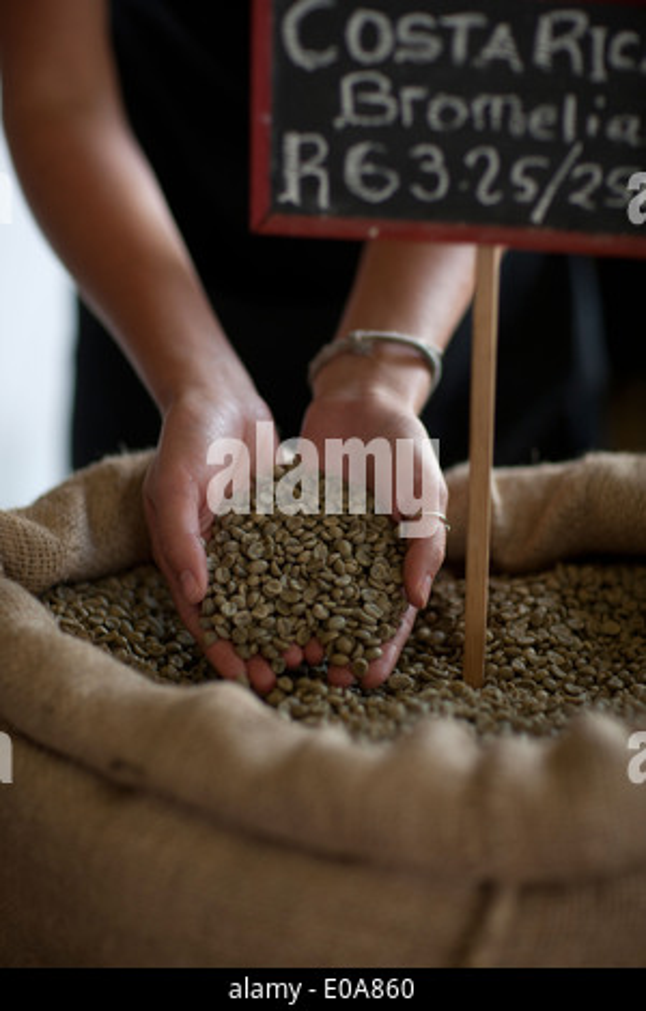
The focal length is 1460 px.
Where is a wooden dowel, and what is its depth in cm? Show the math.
Position in the image: (481, 457)
Opposite edges: (472, 685), (485, 246)
Apparent size = √((485 − 472)² + (685 − 246)²) = 439 px
Physical size ≈ 25.0 cm
Depth = focal length × physical size / apparent size = 1460 × 25.0 / 439 = 83.1 cm
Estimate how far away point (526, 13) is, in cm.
76.5
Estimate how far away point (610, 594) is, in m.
0.938
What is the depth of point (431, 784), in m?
0.683
